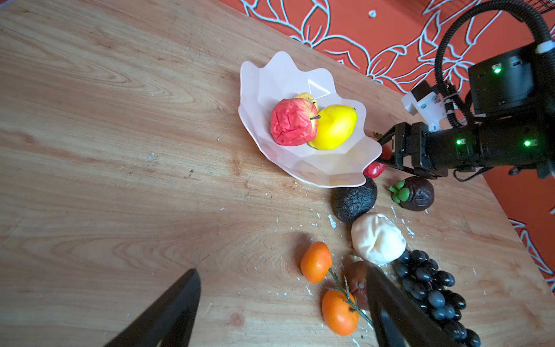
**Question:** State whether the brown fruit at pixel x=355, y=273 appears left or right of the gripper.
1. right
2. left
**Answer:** 1

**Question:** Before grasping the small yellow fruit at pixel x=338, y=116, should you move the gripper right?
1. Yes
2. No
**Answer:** 1

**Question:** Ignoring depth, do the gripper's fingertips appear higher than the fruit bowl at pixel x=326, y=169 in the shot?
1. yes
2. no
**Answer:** 2

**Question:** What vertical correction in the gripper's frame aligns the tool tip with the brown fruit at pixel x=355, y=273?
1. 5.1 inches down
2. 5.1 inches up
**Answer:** 1

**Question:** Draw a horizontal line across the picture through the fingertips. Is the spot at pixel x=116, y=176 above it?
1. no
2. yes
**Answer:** 2

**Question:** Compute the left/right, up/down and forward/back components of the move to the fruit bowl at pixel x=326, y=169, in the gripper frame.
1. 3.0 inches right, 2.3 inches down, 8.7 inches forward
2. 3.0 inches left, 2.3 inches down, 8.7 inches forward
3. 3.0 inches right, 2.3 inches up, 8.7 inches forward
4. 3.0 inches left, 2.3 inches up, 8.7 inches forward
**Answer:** 1

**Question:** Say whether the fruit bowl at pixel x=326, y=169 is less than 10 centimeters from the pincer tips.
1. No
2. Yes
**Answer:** 1

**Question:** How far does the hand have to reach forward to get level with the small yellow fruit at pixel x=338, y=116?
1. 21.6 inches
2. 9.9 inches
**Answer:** 2

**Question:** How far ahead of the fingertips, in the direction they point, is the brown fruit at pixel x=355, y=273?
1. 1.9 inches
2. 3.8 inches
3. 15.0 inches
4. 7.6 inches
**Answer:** 2

